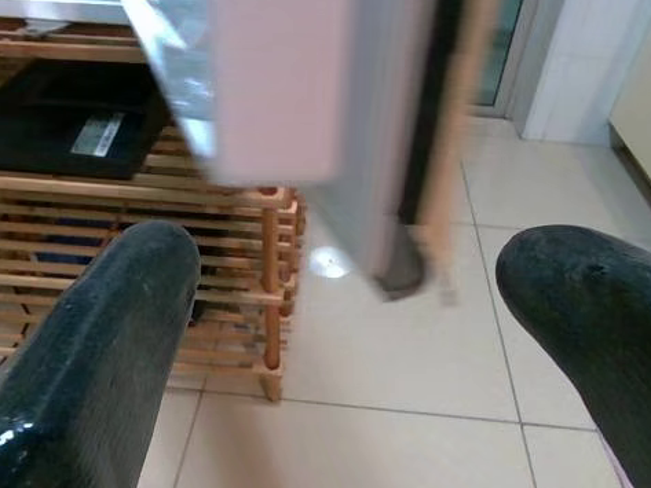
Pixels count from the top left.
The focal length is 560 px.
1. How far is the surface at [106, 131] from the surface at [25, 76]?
226 mm
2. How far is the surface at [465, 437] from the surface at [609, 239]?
873 mm
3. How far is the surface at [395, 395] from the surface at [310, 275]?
305 mm
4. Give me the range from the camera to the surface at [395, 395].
928 mm.
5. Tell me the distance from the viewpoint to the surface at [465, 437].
That's 884 mm.
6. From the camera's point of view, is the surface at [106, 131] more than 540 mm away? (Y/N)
Y.
